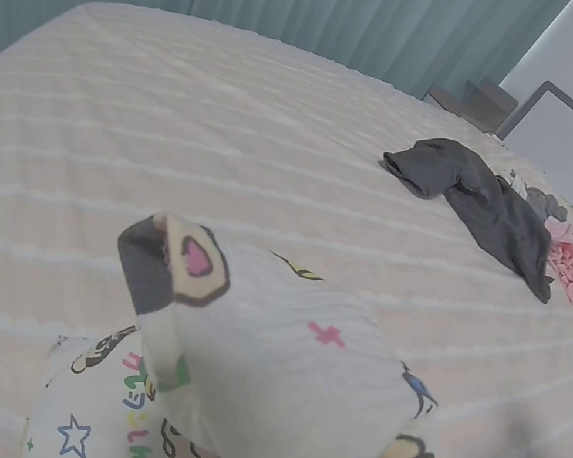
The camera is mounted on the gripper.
Which is farther out, point 351,220 or point 350,37?
point 350,37
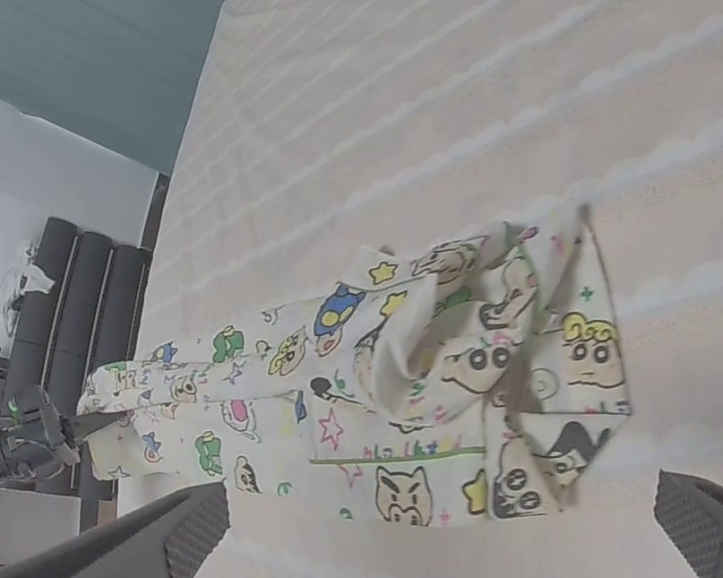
Which is farther out, point 254,445 or point 260,155?
point 260,155
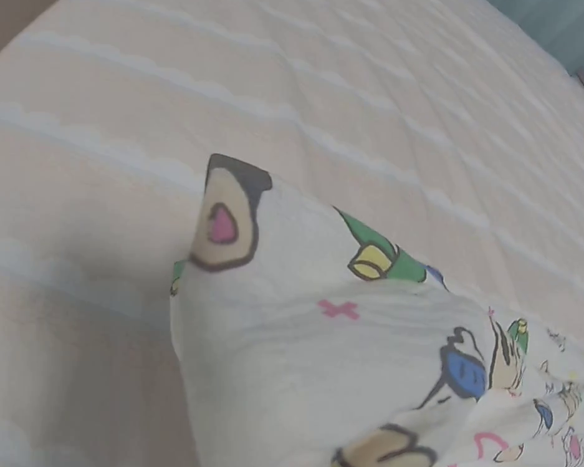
Which is farther out, point 47,182 or point 539,181?
point 539,181
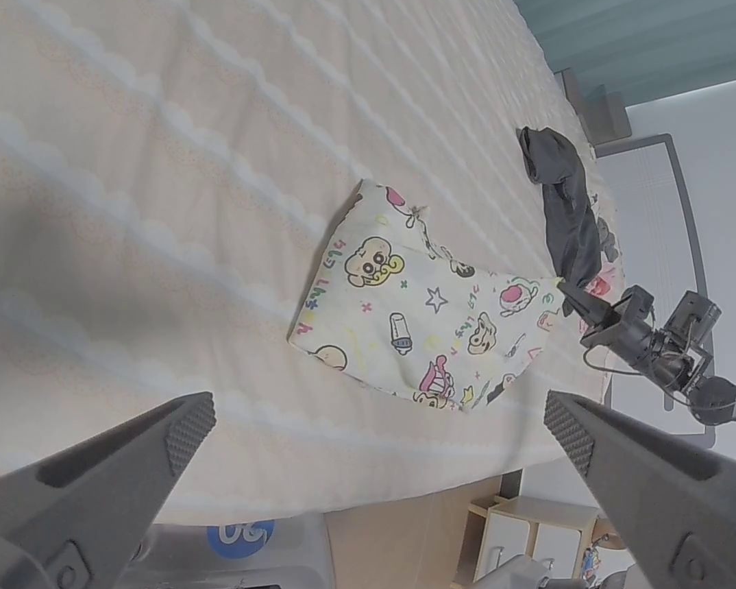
Which is farther out, point 498,529 or point 117,205?
point 498,529
